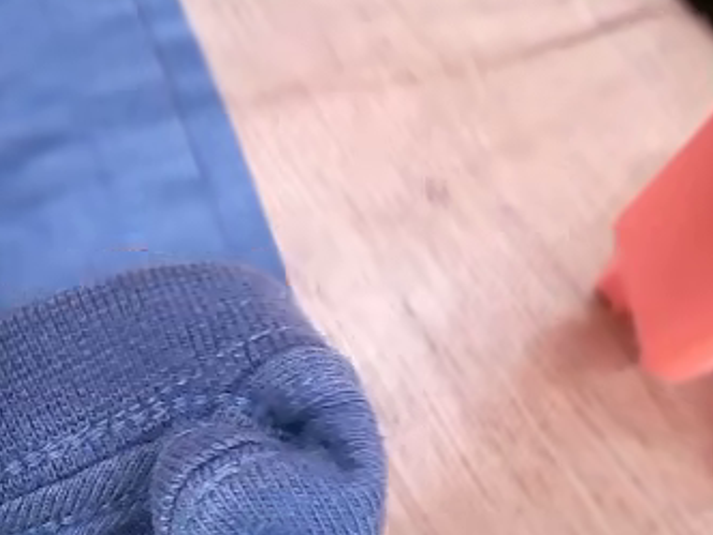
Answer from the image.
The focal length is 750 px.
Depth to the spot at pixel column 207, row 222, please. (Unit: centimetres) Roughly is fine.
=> 22 centimetres.
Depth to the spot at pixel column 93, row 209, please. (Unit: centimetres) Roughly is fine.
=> 21 centimetres.
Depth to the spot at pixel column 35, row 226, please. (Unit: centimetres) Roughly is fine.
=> 21 centimetres.
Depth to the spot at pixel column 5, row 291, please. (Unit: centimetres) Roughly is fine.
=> 19 centimetres.
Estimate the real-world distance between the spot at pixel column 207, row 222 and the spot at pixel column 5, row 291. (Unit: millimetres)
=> 59 millimetres.
